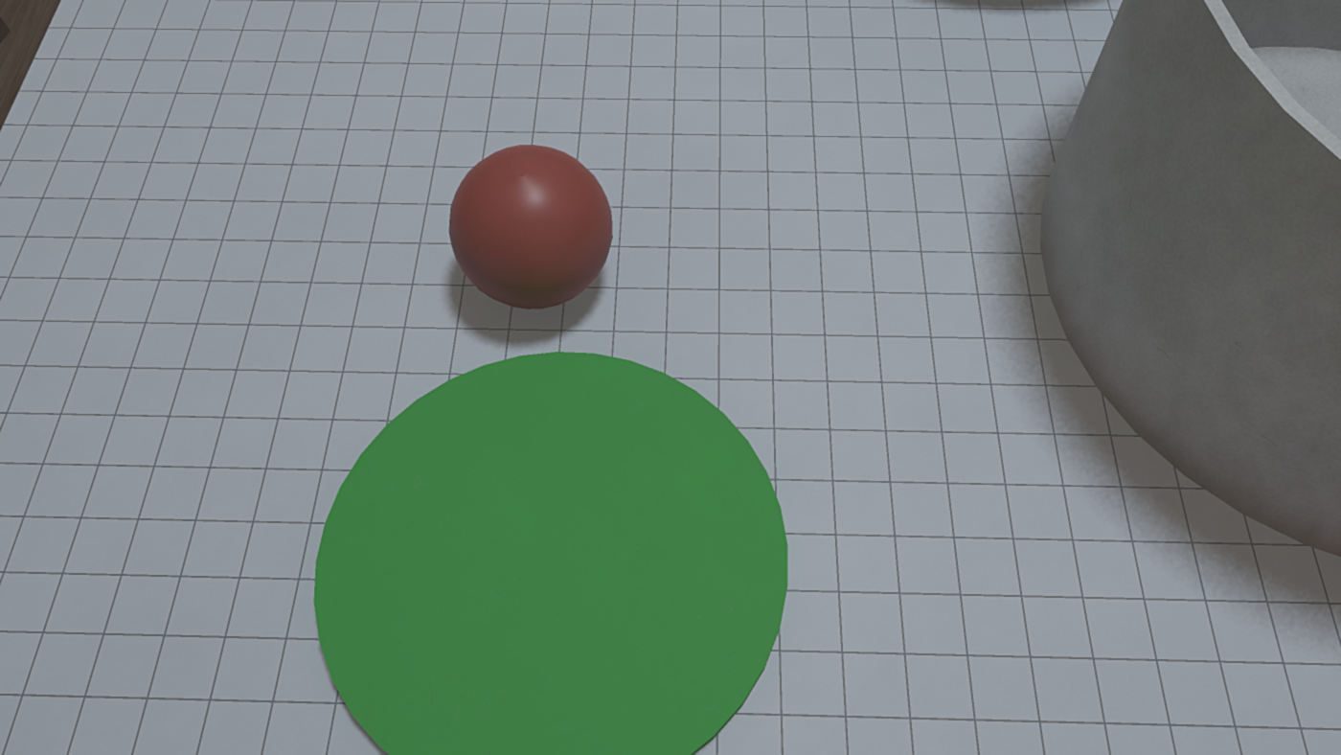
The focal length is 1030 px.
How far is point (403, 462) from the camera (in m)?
0.240
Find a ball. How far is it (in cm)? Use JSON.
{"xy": [531, 226], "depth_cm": 23.4}
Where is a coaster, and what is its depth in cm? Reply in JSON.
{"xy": [552, 566], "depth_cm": 22.7}
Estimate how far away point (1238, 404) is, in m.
0.214
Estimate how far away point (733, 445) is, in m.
0.242
